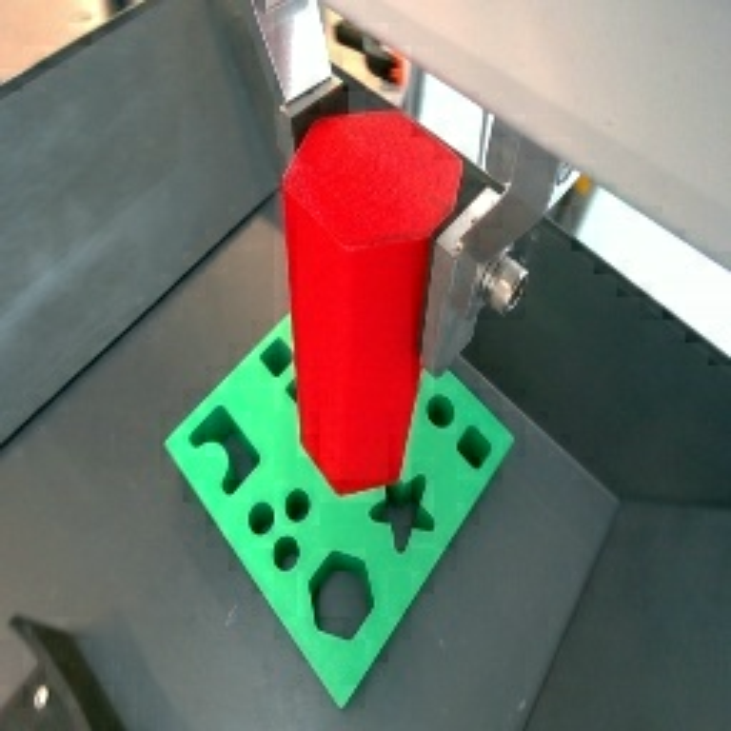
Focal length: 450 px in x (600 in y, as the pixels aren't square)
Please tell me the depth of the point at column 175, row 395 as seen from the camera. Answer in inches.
18.8 in.
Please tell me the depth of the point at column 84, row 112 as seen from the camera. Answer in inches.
18.8 in.
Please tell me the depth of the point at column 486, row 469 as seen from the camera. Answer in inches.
15.8 in.
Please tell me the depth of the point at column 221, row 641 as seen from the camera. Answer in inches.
15.2 in.
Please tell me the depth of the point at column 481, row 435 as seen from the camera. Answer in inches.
16.4 in.
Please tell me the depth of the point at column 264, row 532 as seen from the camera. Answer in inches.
16.3 in.
